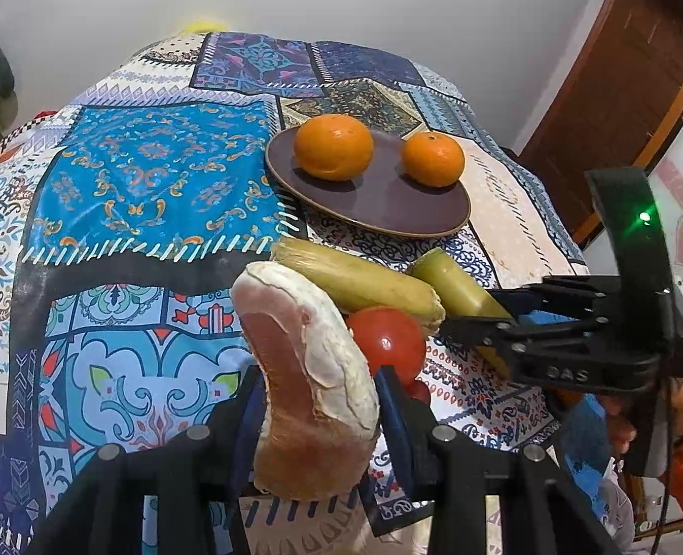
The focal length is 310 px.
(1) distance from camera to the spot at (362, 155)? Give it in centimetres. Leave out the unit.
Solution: 24.2
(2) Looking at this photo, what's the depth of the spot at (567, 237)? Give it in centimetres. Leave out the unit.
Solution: 37.6
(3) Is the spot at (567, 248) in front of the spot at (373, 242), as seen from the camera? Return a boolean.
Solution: False
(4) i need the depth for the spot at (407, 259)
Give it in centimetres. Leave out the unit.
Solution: 24.1
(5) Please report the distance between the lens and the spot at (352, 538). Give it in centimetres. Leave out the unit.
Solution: 11.0
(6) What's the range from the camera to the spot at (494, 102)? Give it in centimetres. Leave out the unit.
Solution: 157.3
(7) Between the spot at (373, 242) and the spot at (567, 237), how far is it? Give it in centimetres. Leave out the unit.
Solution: 34.4
